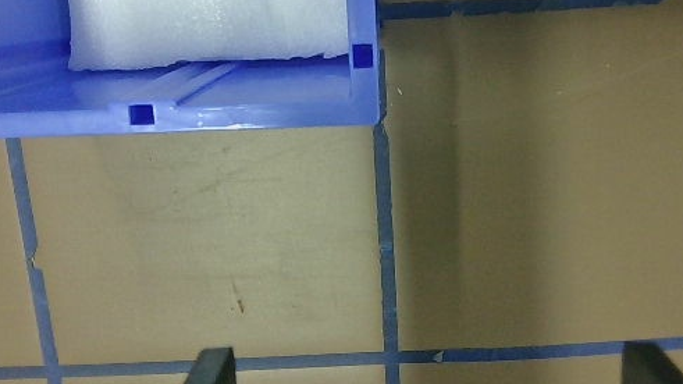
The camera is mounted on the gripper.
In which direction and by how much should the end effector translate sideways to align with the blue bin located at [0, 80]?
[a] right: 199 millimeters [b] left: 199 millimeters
b

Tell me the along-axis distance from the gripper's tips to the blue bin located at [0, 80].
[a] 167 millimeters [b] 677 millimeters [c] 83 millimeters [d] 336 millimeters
a

